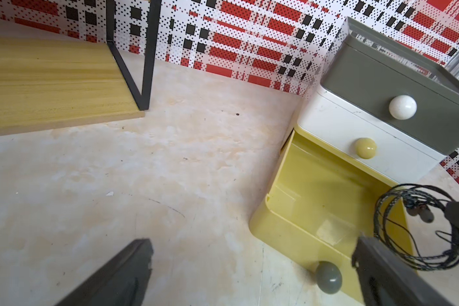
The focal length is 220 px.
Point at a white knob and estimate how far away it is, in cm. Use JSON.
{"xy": [403, 107], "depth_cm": 26.7}
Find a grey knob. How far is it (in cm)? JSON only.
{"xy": [329, 279], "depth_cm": 23.5}
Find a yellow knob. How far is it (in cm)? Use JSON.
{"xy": [364, 145], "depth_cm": 31.0}
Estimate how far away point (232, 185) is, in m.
0.320
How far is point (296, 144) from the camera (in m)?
0.417
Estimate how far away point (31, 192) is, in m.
0.224
